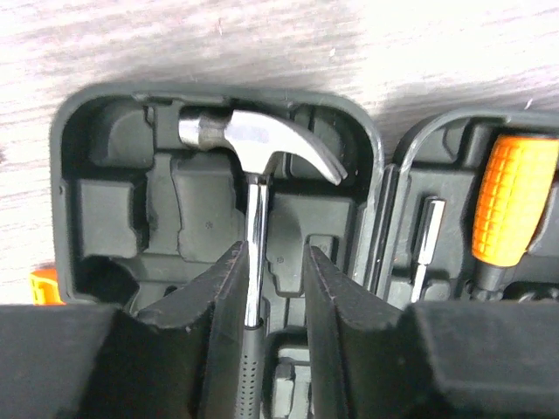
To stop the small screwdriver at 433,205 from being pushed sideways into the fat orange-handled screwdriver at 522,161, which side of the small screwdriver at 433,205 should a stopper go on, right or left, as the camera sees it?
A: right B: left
A
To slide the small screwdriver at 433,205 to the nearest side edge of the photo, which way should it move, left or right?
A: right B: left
A
